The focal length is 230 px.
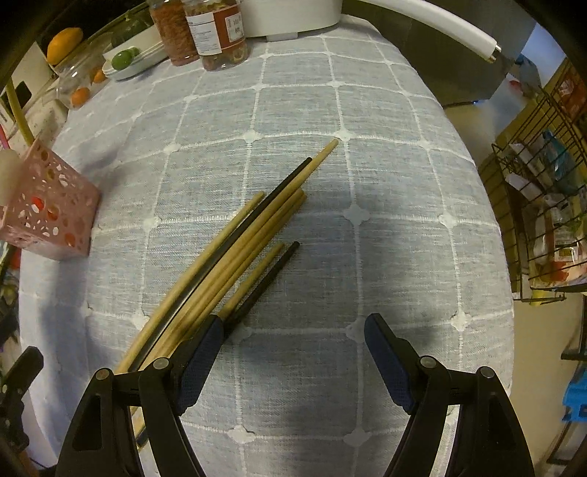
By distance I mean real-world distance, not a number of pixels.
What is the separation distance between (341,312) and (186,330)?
0.093 m

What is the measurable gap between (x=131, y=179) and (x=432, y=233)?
0.242 m

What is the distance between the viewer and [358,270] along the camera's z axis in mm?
129

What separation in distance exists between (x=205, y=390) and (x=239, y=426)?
3.1 cm

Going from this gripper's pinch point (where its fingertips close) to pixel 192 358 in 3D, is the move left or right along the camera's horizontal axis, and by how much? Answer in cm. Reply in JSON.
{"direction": "left", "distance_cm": 4.2}

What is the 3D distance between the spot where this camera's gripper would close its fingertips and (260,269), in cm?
3.6

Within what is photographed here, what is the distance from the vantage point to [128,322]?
12.5cm

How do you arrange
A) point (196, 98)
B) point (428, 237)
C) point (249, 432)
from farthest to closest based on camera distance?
point (196, 98), point (428, 237), point (249, 432)

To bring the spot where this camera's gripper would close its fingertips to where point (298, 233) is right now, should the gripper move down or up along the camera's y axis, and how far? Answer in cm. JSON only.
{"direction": "up", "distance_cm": 5.1}

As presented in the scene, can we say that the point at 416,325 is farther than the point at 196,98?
No

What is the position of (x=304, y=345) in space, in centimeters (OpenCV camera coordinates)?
(0.5, 4.9, 12.0)

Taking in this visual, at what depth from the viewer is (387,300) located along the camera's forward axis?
0.406ft

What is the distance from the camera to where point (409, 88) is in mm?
164

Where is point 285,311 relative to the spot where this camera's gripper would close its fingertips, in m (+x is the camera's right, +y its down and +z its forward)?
(-0.006, -0.007, -0.004)

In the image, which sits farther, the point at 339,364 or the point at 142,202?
the point at 142,202

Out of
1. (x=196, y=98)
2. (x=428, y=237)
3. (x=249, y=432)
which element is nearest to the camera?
(x=249, y=432)

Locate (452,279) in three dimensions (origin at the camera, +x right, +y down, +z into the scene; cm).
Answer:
(10.4, 1.4, 12.3)

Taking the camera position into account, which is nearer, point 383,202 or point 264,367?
point 264,367

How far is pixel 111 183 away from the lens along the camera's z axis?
15.2cm

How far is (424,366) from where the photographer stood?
0.221 ft

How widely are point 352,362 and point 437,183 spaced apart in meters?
0.140

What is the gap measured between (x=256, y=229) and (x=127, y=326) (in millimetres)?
118

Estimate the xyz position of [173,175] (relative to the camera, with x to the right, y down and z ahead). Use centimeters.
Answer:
(-9.5, -6.5, 14.9)

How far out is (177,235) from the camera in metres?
0.138

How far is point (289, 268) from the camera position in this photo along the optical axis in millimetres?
131

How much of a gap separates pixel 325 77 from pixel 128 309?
0.867 feet

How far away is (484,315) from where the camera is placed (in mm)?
115
